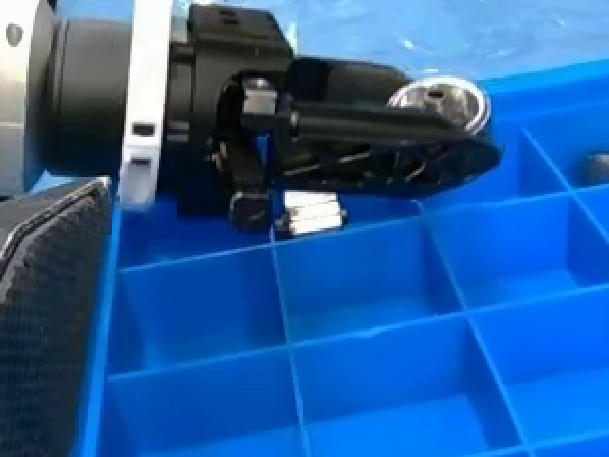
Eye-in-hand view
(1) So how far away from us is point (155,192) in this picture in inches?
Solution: The depth at point (155,192) is 9.2 inches.
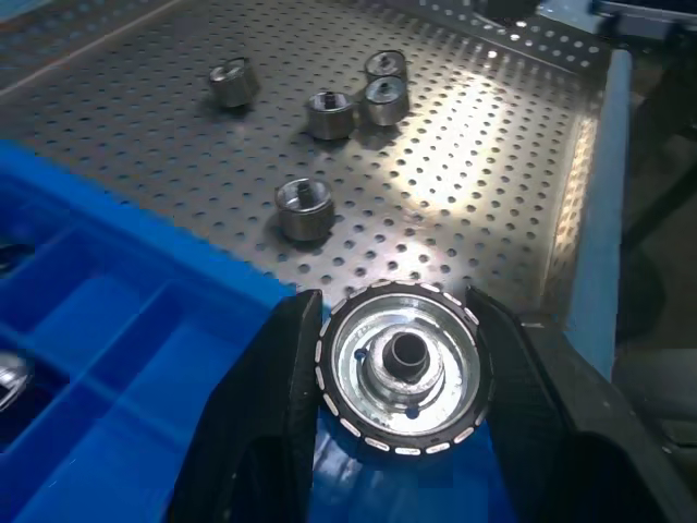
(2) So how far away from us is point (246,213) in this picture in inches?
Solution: The depth at point (246,213) is 10.6 inches.
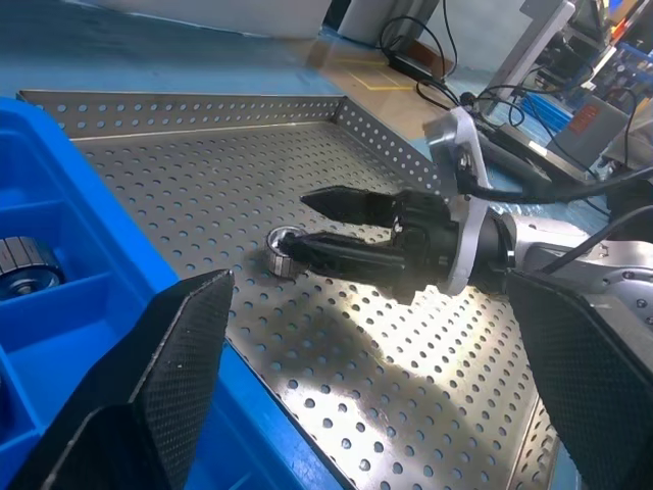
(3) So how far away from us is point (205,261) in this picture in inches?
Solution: The depth at point (205,261) is 10.8 inches.
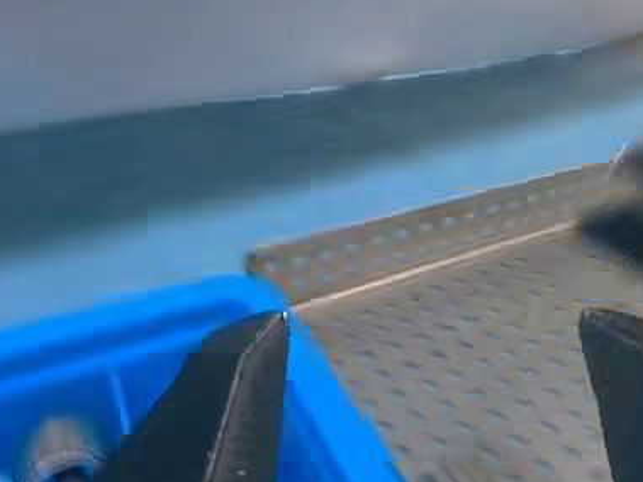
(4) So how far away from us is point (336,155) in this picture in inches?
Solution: The depth at point (336,155) is 18.6 inches.
